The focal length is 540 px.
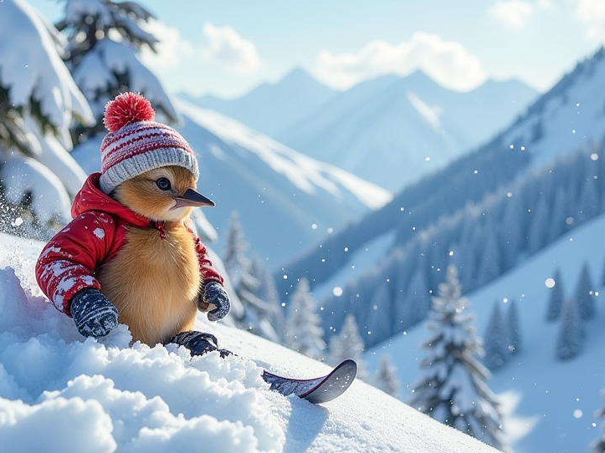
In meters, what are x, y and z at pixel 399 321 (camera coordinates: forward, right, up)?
(57.61, 10.12, -10.00)

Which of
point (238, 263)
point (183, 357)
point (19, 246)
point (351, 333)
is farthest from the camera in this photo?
point (351, 333)

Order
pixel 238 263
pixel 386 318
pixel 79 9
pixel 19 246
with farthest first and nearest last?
pixel 386 318 → pixel 238 263 → pixel 79 9 → pixel 19 246

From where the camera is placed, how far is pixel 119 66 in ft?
30.7

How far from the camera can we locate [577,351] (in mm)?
43072

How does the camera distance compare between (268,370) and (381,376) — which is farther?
(381,376)

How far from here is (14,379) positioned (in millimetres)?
1597

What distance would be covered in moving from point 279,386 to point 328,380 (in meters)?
0.29

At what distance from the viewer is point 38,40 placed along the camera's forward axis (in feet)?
18.7

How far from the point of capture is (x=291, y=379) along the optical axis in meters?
2.51

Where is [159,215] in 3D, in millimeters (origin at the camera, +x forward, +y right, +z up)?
(2470, -671, 53)

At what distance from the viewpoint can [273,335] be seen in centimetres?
1626

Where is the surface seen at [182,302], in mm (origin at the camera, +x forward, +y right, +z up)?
(2459, -560, -351)

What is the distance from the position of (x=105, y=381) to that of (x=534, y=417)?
142ft

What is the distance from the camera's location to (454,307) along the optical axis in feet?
48.0

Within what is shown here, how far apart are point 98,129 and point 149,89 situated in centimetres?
123

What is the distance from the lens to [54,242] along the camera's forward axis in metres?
2.26

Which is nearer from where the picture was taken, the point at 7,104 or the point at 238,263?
the point at 7,104

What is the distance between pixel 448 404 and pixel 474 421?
27.7 inches

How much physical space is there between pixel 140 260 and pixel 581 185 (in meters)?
76.9

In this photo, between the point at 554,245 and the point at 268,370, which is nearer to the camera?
the point at 268,370

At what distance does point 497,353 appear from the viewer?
44.6 metres

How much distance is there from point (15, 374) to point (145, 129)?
1.34 meters
